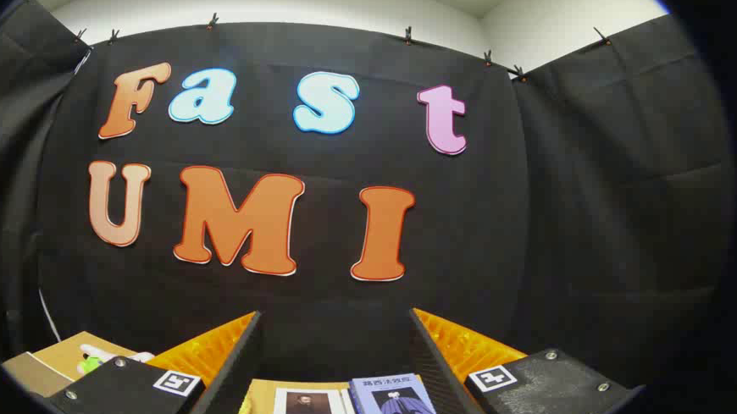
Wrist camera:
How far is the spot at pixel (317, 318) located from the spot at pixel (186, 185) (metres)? 0.523 metres
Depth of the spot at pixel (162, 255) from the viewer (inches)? 23.5 inches
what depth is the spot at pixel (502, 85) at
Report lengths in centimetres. 82.5 centimetres
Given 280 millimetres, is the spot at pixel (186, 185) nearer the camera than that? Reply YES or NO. NO
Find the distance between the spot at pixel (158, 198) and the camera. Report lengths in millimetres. 597 millimetres
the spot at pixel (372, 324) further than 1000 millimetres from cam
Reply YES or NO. NO
